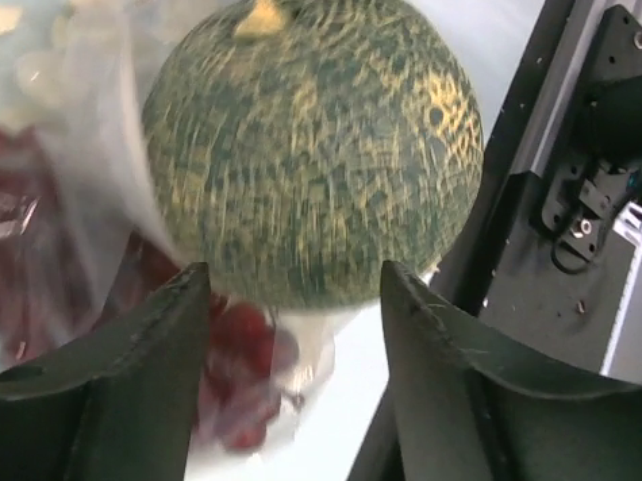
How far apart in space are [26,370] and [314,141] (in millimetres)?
89

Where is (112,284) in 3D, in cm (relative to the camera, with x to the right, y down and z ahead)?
(-8.0, 1.6, 19.9)

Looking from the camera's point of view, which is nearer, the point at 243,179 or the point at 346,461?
the point at 243,179

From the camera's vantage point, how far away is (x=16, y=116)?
21.9 centimetres

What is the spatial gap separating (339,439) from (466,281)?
129mm

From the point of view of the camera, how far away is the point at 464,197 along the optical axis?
0.161 m

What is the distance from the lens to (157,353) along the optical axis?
96mm

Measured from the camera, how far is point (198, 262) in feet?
0.498

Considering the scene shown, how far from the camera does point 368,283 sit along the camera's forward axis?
0.507 ft

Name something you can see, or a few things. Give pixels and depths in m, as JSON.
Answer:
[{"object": "ball", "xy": [316, 142], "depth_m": 0.140}, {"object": "grapes", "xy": [235, 357], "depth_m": 0.204}]

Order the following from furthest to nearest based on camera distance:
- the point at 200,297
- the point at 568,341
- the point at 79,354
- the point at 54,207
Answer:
1. the point at 568,341
2. the point at 54,207
3. the point at 200,297
4. the point at 79,354

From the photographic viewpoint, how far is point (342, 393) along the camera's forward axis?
294 millimetres

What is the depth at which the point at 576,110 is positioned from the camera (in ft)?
1.235

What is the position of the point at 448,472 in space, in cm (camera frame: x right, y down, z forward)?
(2.1, 3.8, 8.9)

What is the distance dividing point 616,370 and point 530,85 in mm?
217

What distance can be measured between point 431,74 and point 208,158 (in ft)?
0.224

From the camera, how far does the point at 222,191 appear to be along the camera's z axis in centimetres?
14.5

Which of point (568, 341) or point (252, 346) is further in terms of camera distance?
point (568, 341)
